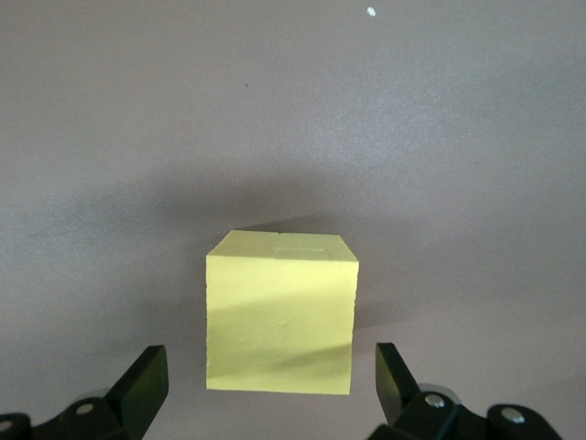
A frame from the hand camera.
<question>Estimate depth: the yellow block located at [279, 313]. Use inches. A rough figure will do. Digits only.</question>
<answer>6</answer>
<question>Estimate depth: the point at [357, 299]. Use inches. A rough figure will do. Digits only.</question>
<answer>8</answer>
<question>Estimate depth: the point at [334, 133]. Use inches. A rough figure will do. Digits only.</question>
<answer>8</answer>
